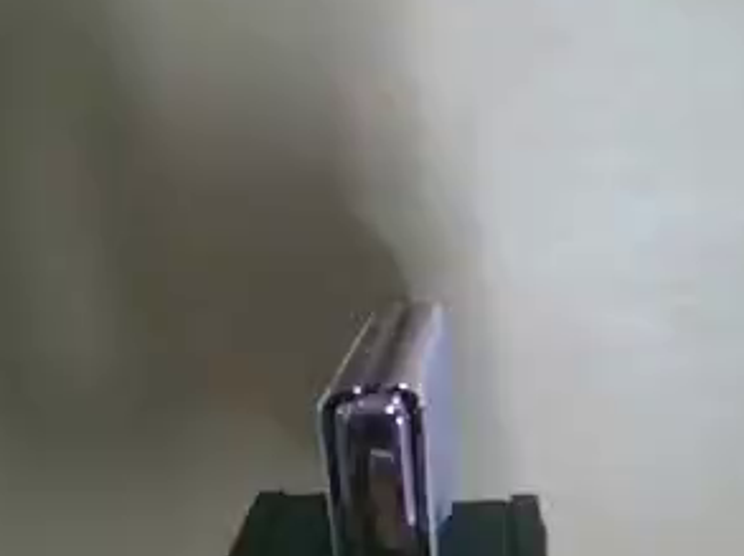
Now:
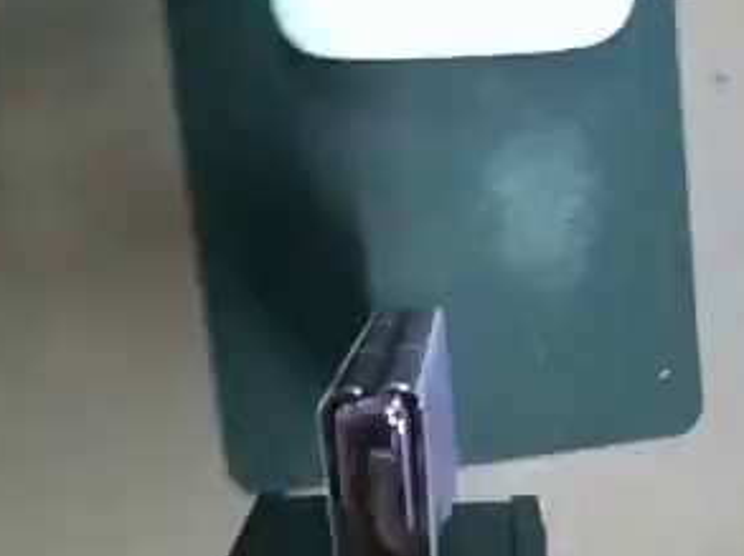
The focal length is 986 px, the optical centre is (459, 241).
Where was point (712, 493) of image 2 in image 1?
out of view
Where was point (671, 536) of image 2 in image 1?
out of view
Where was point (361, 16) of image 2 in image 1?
out of view
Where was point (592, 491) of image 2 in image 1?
out of view
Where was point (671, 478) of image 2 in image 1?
out of view
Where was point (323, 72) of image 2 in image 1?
out of view
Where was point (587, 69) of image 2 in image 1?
out of view
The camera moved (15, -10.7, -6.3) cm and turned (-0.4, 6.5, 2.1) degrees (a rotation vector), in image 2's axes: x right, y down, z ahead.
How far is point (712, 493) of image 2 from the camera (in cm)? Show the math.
In image 1: out of view, so can't triangulate
Estimated depth: about 34.9 cm
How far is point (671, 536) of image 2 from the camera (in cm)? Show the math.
In image 1: out of view, so can't triangulate
Estimated depth: about 34.9 cm
